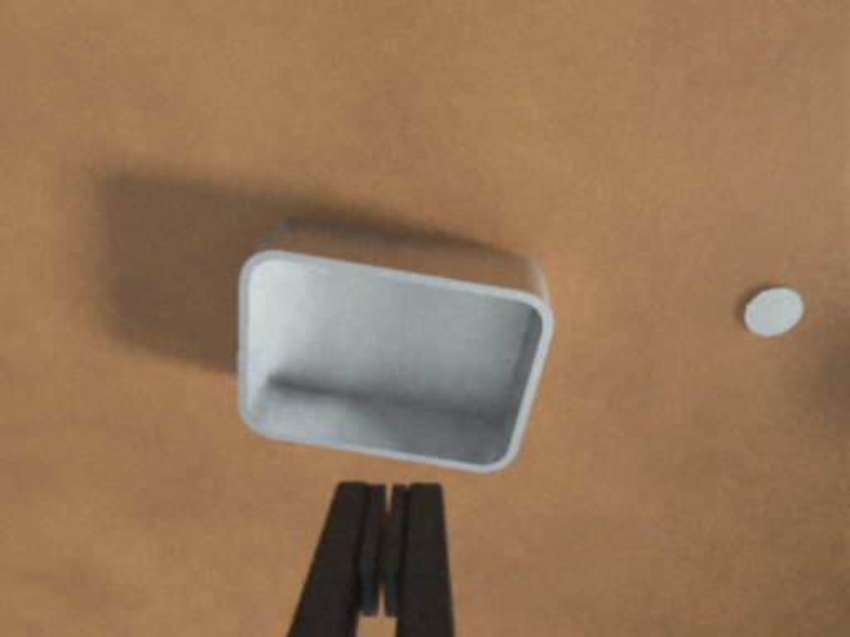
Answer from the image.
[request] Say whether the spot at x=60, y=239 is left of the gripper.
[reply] Yes.
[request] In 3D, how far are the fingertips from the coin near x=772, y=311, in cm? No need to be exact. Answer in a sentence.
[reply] Right now, the coin near x=772, y=311 is 18 cm from the gripper tips.
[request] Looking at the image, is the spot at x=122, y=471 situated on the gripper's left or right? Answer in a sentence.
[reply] For alignment with the spot at x=122, y=471, the direction of travel is left.
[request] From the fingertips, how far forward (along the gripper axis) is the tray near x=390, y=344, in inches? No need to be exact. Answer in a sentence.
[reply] For the fingertips to be even with the tray near x=390, y=344, the arm must advance 5 in.
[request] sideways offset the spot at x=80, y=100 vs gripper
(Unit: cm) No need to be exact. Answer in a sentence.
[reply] Laterally, the spot at x=80, y=100 lies away from the gripper tips by 11 cm left.
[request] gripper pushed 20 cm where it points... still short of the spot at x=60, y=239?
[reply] No.
